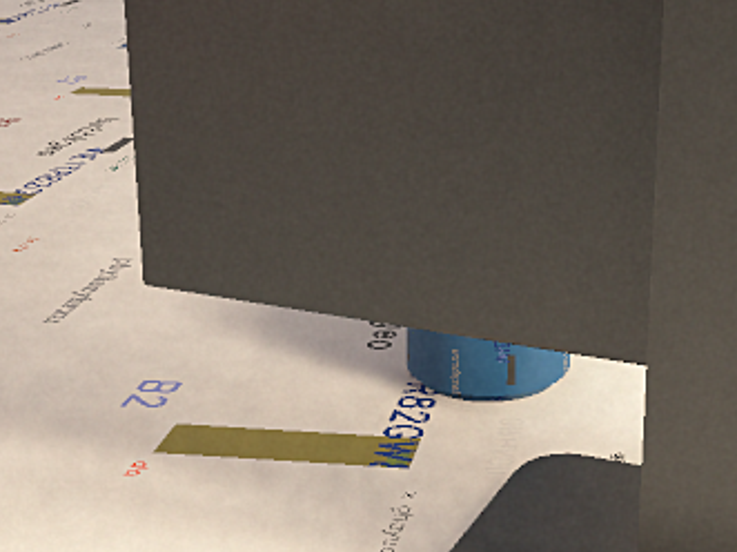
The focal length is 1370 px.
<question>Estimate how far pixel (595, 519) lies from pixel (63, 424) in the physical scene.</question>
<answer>Roughly 272 millimetres in a straight line.</answer>
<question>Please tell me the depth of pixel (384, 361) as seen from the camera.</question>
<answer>Close to 751 millimetres.</answer>
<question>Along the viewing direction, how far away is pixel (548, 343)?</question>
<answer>The camera is 511 millimetres from pixel (548, 343).</answer>
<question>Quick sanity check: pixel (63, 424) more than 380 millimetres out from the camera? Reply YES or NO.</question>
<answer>YES</answer>
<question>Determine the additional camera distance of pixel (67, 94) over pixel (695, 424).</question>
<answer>914 millimetres, approximately.</answer>
